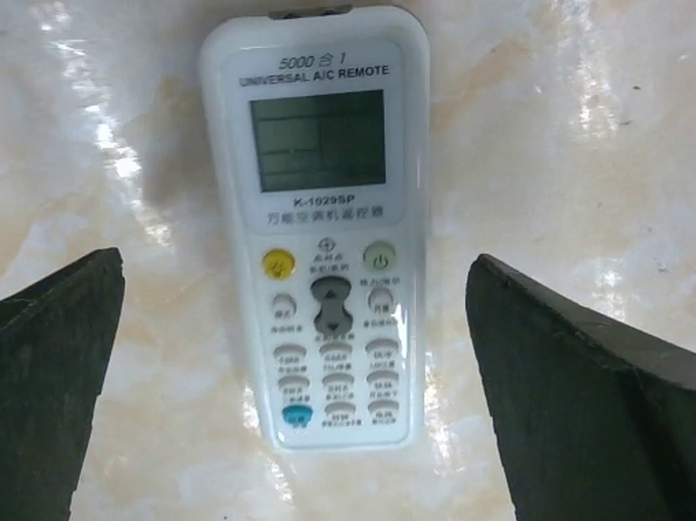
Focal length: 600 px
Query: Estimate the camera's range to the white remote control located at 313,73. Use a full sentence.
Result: In camera coordinates, the white remote control located at 313,73 has a depth of 12.5 centimetres.
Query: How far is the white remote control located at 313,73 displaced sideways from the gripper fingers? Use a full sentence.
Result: I need to move sideways to line up with the white remote control located at 313,73, and the move is 0.5 centimetres right.
